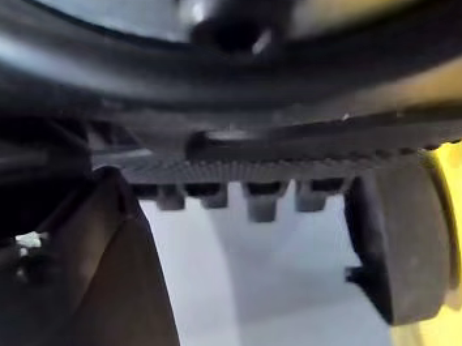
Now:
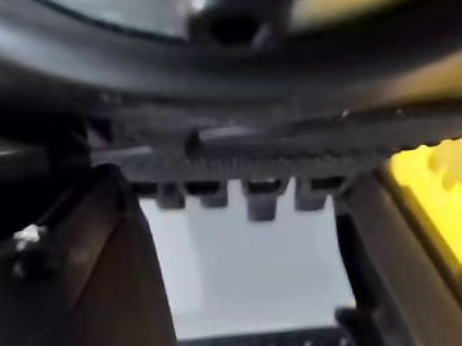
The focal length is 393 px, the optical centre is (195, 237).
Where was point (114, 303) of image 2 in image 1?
on the gripper
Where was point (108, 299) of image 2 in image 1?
on the gripper
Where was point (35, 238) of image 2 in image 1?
on the gripper
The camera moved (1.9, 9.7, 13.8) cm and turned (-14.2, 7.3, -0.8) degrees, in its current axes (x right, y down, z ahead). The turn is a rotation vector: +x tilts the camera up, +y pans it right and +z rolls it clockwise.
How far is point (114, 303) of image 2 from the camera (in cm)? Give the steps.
In image 1: it moves with the camera, so can't triangulate
Depth by eye ≈ 6.6 cm
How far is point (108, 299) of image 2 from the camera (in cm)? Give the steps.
In image 1: it moves with the camera, so can't triangulate
Depth by eye ≈ 6.4 cm
